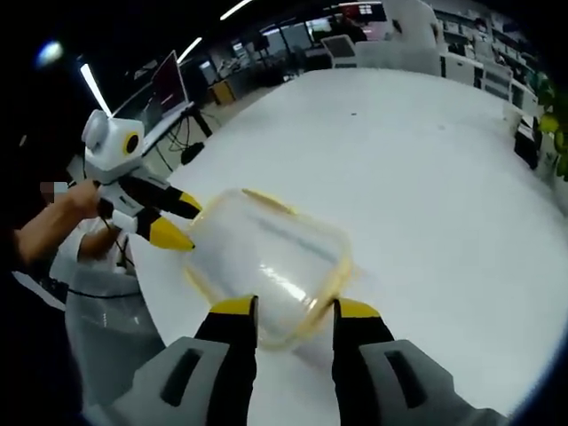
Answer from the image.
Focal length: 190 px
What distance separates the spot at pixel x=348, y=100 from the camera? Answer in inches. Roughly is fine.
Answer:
It's 17 inches away.
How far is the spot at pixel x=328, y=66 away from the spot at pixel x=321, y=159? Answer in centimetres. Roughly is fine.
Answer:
My estimate is 439 centimetres.
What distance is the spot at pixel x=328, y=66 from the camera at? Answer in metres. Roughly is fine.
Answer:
It's roughly 3.17 metres from the lens.
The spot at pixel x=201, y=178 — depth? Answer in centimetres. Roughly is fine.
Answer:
That's 42 centimetres.
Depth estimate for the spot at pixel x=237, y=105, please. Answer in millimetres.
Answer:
The spot at pixel x=237, y=105 sits about 3557 millimetres away.
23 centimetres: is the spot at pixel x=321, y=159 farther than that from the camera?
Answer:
yes
